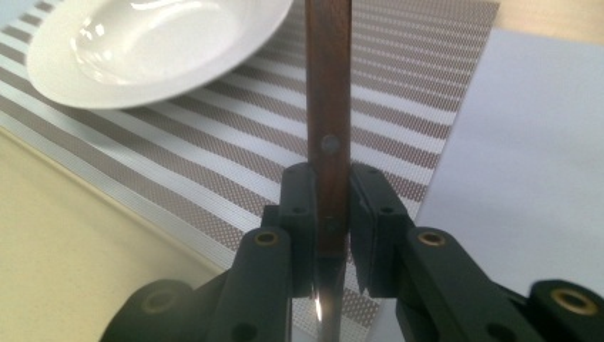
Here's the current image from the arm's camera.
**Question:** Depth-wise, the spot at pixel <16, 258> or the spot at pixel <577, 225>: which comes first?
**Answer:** spot at pixel <577, 225>

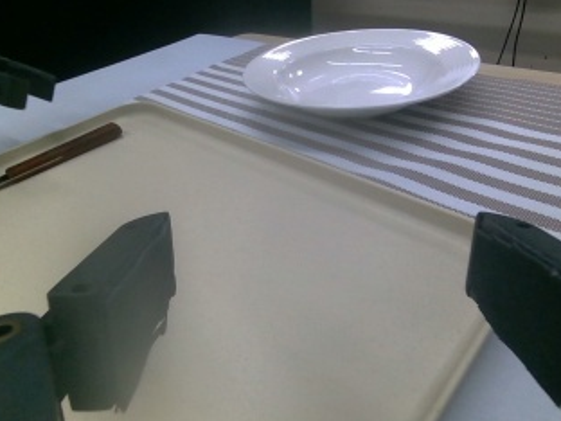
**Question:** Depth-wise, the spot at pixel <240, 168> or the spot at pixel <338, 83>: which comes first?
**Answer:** spot at pixel <240, 168>

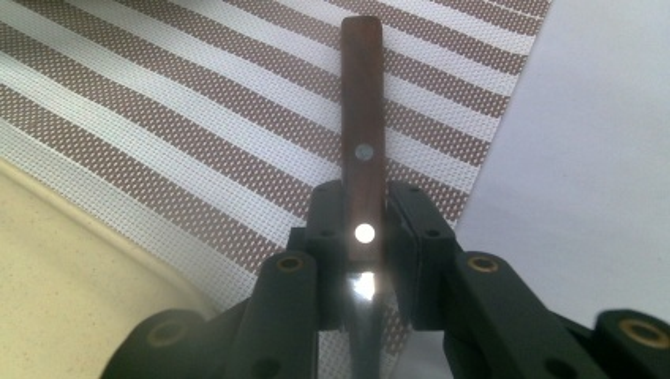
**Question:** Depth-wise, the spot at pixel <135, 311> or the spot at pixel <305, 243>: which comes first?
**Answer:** spot at pixel <305, 243>

